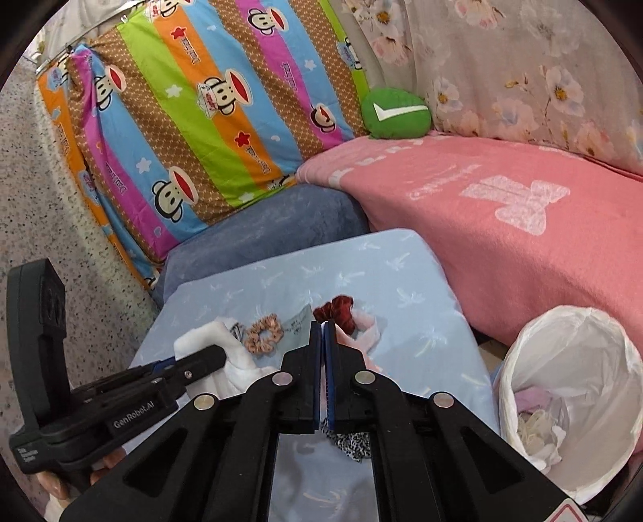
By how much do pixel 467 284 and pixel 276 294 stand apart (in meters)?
0.38

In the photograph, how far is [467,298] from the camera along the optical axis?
1.506 ft

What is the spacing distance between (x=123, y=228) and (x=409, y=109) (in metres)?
1.39

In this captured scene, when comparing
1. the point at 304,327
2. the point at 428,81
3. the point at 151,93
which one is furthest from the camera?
the point at 428,81

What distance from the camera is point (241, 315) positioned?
448 millimetres

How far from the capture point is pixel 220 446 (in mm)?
55

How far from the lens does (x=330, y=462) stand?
0.20 m

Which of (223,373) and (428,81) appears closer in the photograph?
(223,373)

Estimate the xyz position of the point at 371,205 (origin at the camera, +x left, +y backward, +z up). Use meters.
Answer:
(-0.139, -0.691, 0.187)

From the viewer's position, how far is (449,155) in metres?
0.69

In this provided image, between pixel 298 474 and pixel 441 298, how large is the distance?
0.30 metres

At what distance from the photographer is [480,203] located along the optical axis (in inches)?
15.92

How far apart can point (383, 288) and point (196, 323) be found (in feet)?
1.27

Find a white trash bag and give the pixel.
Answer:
(571, 386)

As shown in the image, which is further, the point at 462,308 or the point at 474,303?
the point at 462,308

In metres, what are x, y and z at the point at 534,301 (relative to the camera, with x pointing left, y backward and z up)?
(-0.349, -0.299, -0.052)

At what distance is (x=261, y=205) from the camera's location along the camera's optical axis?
1032mm

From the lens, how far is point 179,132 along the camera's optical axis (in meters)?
0.73
